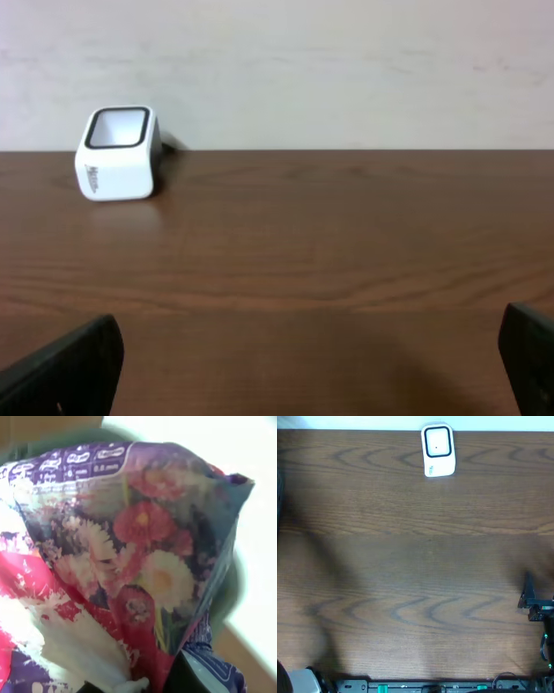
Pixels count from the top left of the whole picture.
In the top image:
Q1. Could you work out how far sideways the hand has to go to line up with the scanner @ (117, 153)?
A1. Left: 8.9 inches

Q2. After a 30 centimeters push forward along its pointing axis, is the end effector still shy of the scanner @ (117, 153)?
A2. Yes

